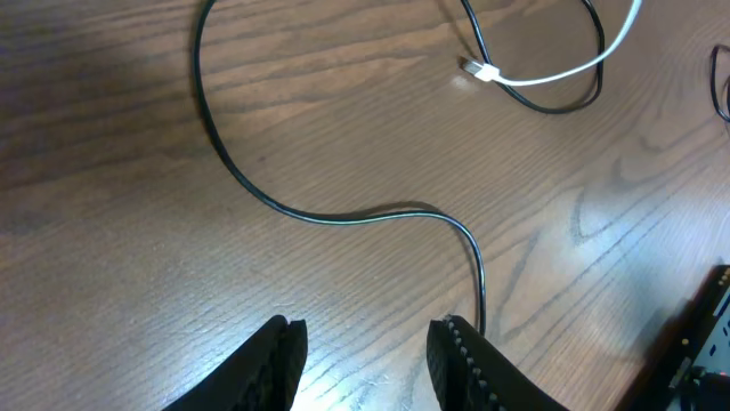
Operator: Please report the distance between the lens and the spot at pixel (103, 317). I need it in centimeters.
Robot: Roughly 19.0 cm
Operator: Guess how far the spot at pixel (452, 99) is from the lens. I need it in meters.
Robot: Roughly 0.311 m
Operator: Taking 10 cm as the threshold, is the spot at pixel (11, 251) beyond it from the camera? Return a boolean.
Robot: True
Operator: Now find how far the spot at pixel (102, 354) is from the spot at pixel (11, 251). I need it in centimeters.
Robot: Roughly 6.6 cm
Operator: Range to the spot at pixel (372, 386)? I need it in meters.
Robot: Roughly 0.250 m
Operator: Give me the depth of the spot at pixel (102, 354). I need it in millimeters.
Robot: Roughly 188 mm
